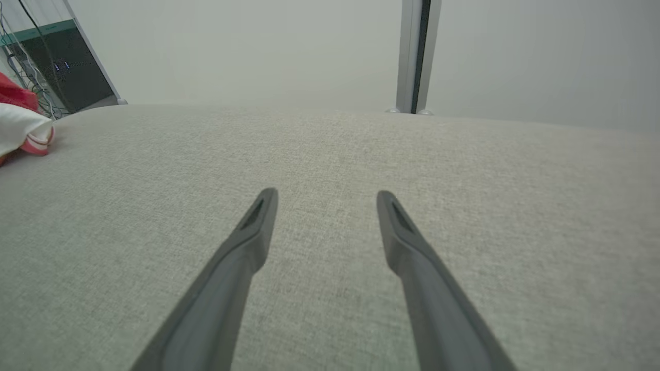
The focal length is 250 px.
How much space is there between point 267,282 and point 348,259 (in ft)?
0.141

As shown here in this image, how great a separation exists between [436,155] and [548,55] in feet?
1.331

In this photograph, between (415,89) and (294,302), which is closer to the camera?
(294,302)

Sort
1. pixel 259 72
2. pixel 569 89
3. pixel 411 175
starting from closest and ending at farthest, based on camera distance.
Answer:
pixel 411 175, pixel 569 89, pixel 259 72

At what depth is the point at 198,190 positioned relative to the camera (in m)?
0.192

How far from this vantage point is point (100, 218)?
0.178 m

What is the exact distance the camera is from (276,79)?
2.050 feet

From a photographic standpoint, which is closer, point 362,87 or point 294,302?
point 294,302

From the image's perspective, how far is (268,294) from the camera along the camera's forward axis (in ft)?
0.400

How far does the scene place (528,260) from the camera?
124mm

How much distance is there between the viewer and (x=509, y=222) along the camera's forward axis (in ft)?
0.469

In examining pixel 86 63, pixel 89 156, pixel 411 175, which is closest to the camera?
pixel 411 175

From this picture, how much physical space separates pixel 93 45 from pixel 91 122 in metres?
0.656

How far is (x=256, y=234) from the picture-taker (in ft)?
0.266

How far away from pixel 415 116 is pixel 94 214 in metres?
0.317

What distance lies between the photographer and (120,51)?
750 mm

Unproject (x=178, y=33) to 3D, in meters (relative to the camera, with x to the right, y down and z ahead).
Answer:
(-0.389, -0.386, 0.640)

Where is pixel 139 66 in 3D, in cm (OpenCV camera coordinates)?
(-58.3, -35.8, 76.0)

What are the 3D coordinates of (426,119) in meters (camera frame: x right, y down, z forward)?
(0.109, -0.070, 0.284)

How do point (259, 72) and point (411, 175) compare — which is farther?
point (259, 72)

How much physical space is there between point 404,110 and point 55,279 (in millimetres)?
581

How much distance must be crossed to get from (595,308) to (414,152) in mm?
141

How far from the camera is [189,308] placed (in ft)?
0.190
